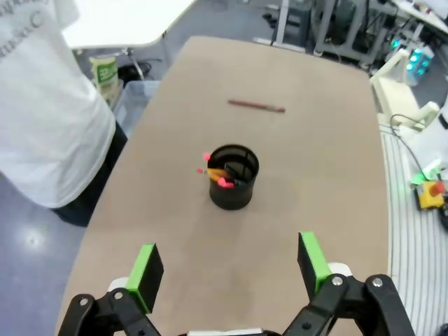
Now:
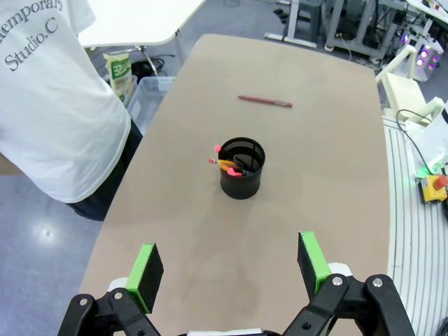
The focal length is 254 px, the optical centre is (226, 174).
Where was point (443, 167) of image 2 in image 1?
[439, 173]
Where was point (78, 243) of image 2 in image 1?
[62, 251]
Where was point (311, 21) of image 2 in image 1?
[301, 26]
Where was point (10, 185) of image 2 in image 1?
out of view
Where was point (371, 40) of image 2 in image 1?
[360, 45]
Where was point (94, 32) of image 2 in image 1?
[81, 32]
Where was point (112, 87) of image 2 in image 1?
[97, 90]
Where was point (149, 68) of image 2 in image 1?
[135, 72]
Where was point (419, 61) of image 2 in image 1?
[409, 66]
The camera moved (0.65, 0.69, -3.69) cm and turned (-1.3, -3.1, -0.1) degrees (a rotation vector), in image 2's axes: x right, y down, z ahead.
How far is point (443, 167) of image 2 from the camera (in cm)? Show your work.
In image 1: (439, 173)
Lens distortion: too large to triangulate
Depth by eye ≈ 60.9 cm
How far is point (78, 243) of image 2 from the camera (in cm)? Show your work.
In image 1: (62, 251)
Lens distortion: too large to triangulate
Depth by eye ≈ 139.0 cm
